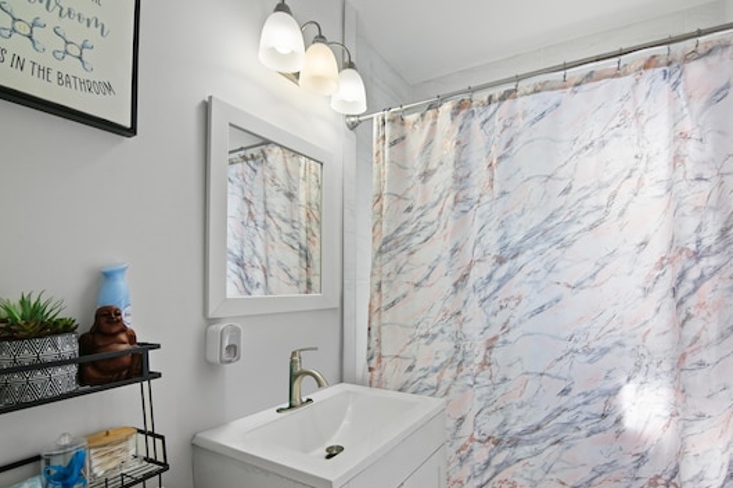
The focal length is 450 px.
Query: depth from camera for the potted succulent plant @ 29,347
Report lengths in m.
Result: 0.683 m
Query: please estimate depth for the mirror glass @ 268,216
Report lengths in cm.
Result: 118.6 cm
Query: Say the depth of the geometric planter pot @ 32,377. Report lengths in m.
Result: 0.683 m
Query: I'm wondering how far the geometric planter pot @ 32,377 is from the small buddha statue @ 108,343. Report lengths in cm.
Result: 12.4 cm
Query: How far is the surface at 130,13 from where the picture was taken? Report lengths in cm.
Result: 86.8 cm
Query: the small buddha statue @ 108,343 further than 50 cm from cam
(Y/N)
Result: Y
